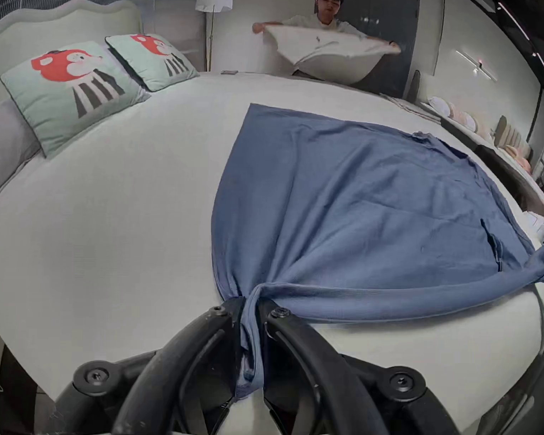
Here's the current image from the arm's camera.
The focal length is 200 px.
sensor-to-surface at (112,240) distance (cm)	16
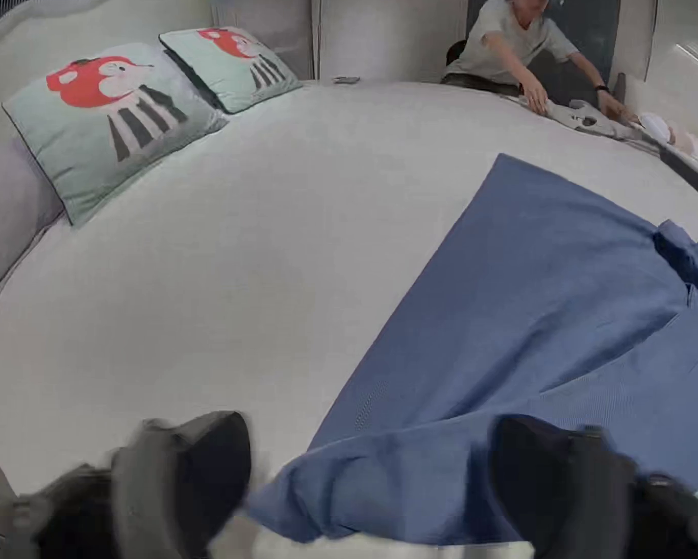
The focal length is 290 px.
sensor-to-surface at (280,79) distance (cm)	82
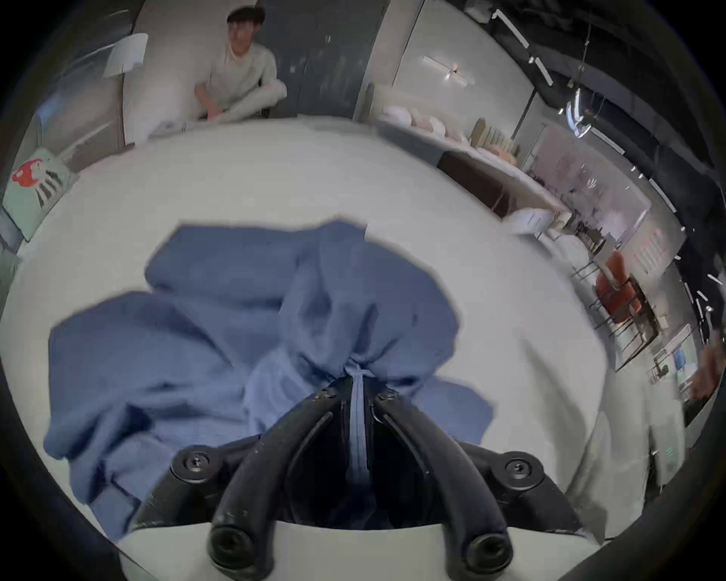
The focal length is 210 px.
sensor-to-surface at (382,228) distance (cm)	29
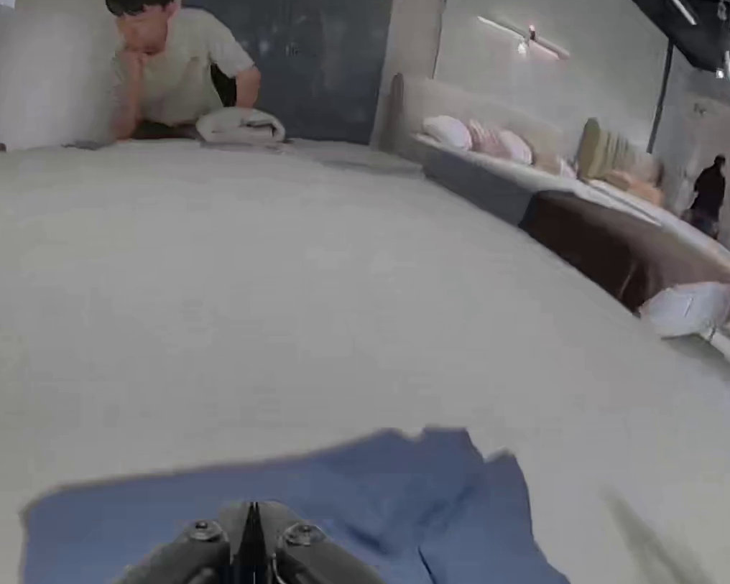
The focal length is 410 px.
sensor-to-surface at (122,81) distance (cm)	99
